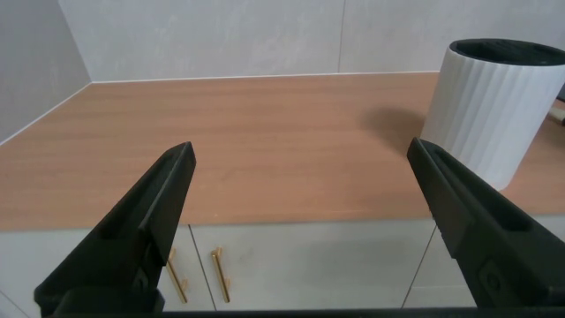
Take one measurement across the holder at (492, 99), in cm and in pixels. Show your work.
Real size: about 15.0 cm
Opposite edges: (441, 71), (540, 126)
Apparent size = sqrt((540 - 441)^2 + (126 - 71)^2) = 113 px
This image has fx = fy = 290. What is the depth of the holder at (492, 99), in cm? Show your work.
Depth = focal length * real size / apparent size = 290 * 15.0 / 113 = 38.5 cm
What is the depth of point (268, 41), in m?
0.838
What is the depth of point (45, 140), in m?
0.594
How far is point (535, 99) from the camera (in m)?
0.361
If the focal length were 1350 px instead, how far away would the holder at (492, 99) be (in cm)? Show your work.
Depth = focal length * real size / apparent size = 1350 * 15.0 / 113 = 179.2 cm
